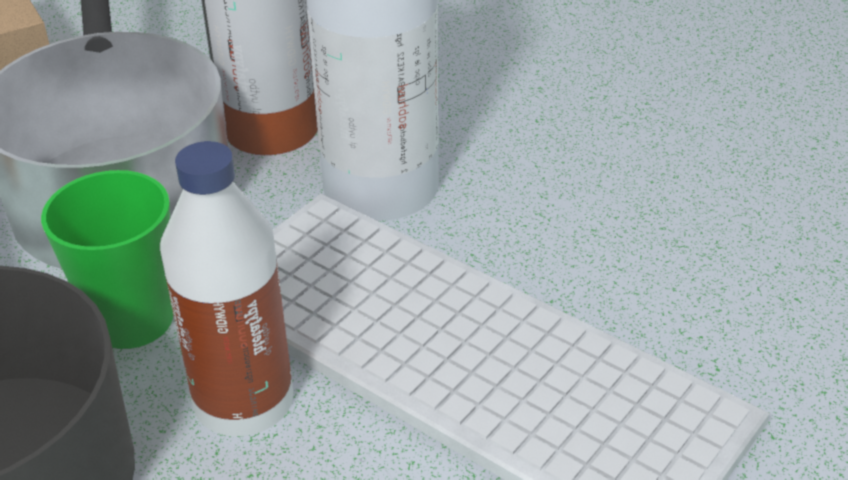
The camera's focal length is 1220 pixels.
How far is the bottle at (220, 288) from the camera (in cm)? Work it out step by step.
Actual span ≈ 6.1 cm
Edges: (170, 295), (279, 281)
Span in pixels = √((279 − 170)² + (295 − 281)²) = 110 px
Distance from the camera = focal length × actual span / span in pixels = 1220 × 6.1 / 110 = 67.7 cm
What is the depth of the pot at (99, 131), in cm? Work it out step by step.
Actual span ≈ 18.1 cm
Edges: (6, 213), (194, 48)
Span in pixels = √((194 − 6)² + (213 − 48)²) = 250 px
Distance from the camera = focal length × actual span / span in pixels = 1220 × 18.1 / 250 = 88.3 cm
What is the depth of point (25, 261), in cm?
86.4
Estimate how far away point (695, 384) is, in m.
0.747
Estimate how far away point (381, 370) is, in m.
0.755
